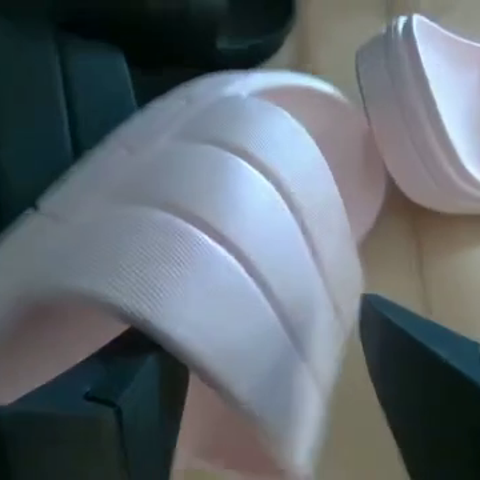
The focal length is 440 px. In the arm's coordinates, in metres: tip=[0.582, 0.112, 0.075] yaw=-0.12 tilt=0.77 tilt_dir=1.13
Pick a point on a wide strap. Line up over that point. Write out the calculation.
Wide strap: pixel (208, 254)
Spot straight below the gripper: (288, 313)
Offset right in the image ≈ -0.025 m
Offset up in the image ≈ 0.006 m
Image right, in the arm's axes = (cos(yaw), sin(yaw)) = (cos(-0.12), sin(-0.12)) = (0.993, -0.120)
Image up, in the arm's axes = (-sin(yaw), cos(yaw)) = (0.120, 0.993)
Move = offset right · image right + offset up · image up = -0.025 · (0.993, -0.120) + 0.006 · (0.120, 0.993) = (-0.024, 0.009) m
Goal = tip + move = (0.582, 0.112) + (-0.024, 0.009) = (0.558, 0.121) m
Length of the move = √((-0.024)² + 0.009²) = 0.026 m
Lined up before moving (within 0.02 m)? 0.026 ≥ 0.02, so no
